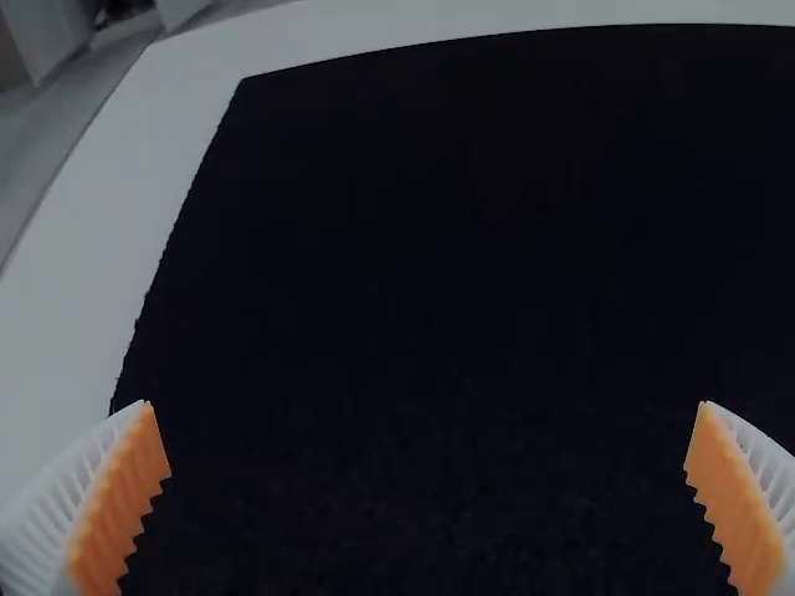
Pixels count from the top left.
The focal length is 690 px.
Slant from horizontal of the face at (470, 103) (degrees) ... 1°
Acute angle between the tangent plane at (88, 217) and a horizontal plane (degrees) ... 0°
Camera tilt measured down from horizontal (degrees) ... 45°
